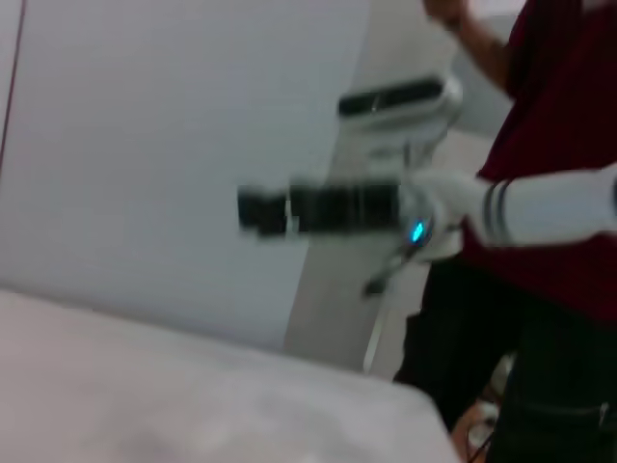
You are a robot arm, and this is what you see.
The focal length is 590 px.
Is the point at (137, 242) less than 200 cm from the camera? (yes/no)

yes

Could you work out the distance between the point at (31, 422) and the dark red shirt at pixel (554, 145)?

77 cm

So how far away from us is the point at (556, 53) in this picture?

91 cm

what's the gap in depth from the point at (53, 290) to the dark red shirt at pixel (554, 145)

13 cm

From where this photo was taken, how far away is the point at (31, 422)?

48 cm

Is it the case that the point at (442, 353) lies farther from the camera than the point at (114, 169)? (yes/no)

yes

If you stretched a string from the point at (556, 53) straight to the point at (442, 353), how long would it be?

53 cm

